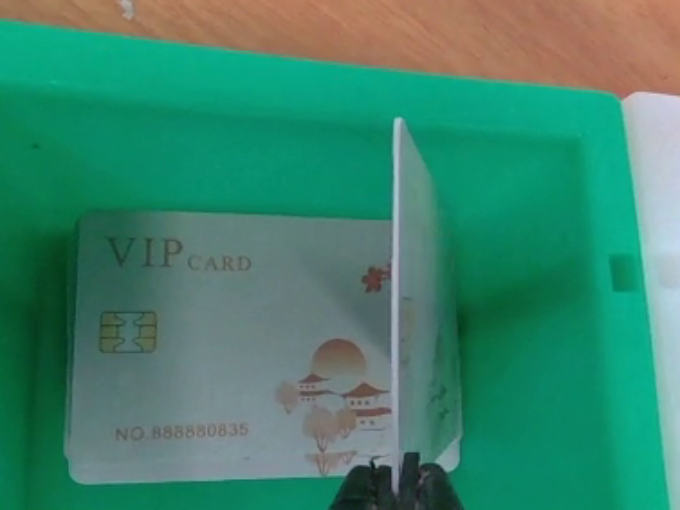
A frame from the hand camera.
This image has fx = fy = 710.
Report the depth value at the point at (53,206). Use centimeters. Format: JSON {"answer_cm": 15.3}
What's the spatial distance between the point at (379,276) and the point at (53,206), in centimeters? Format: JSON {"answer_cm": 7.3}
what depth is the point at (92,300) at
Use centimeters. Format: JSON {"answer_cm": 15.5}
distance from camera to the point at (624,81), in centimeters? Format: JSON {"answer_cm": 22.9}
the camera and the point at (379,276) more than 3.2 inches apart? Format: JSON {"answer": true}
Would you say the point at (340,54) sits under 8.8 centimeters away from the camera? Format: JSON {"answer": false}
